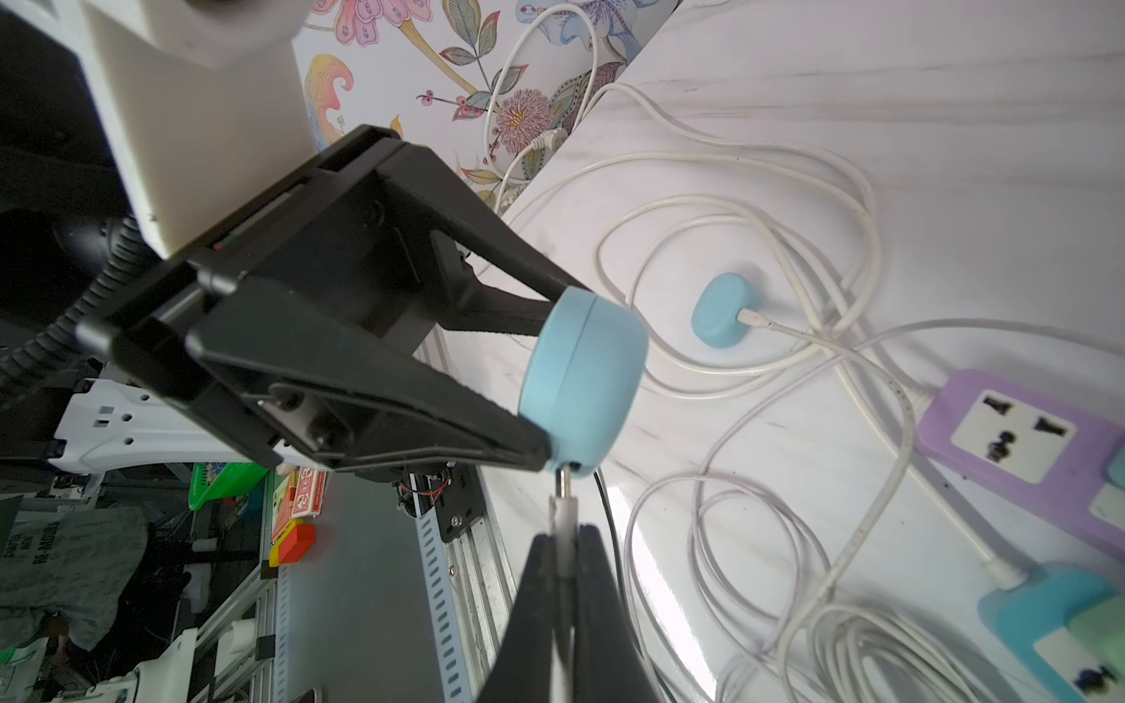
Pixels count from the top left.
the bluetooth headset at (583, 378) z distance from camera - 9.0 cm.
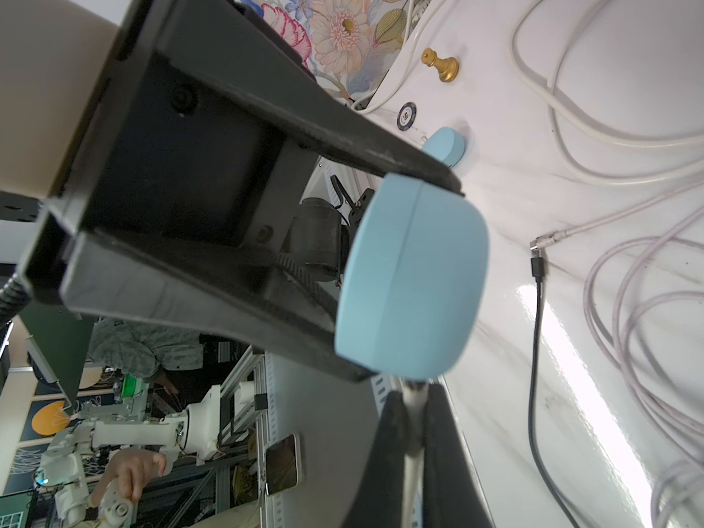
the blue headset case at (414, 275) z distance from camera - 6.1 cm.
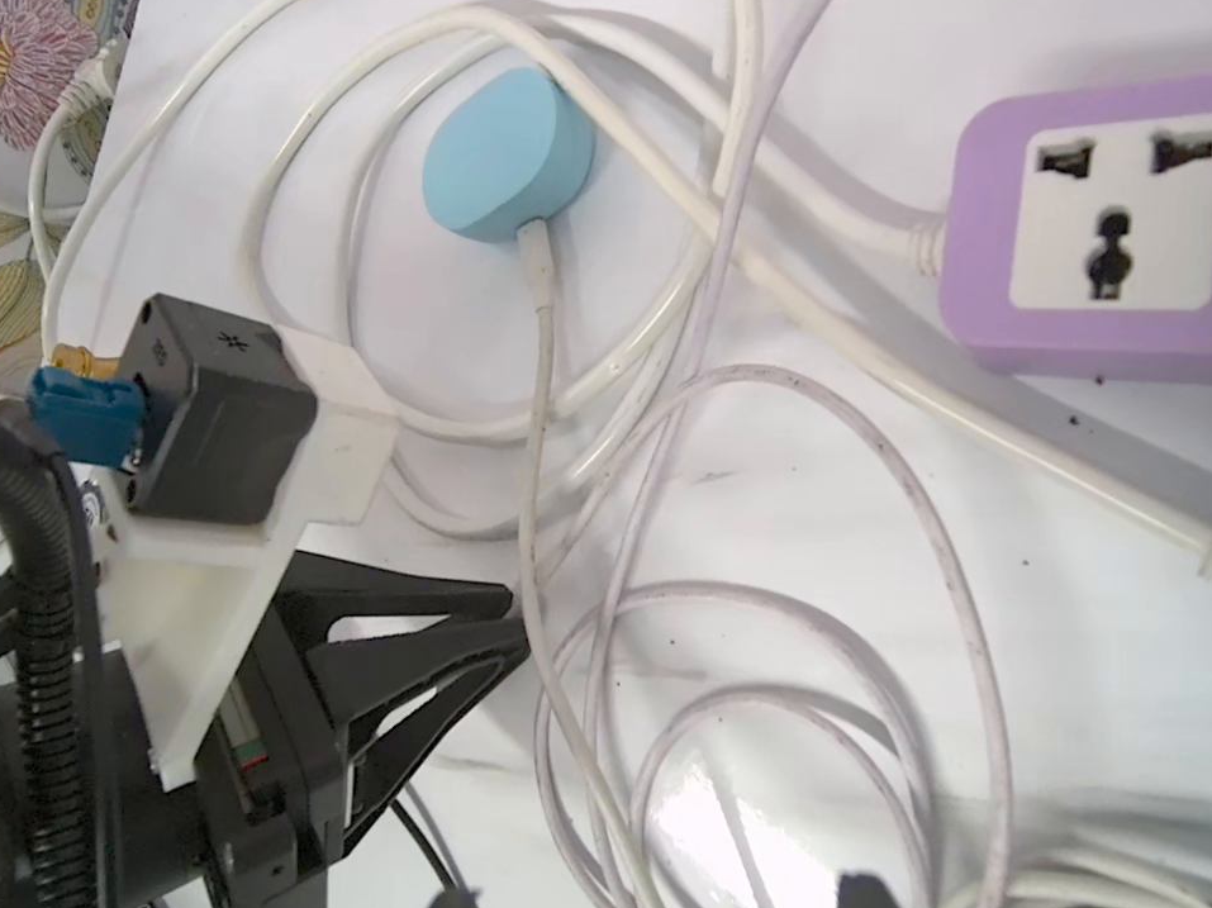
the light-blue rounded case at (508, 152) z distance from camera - 27.0 cm.
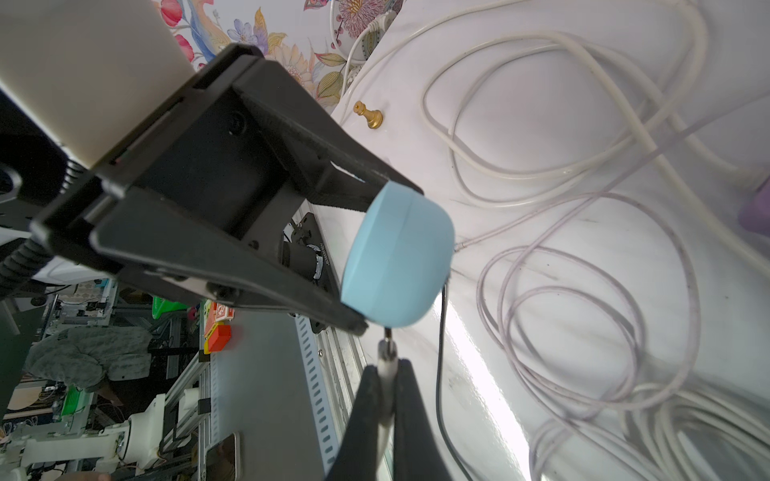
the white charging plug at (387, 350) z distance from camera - 8.6 cm.
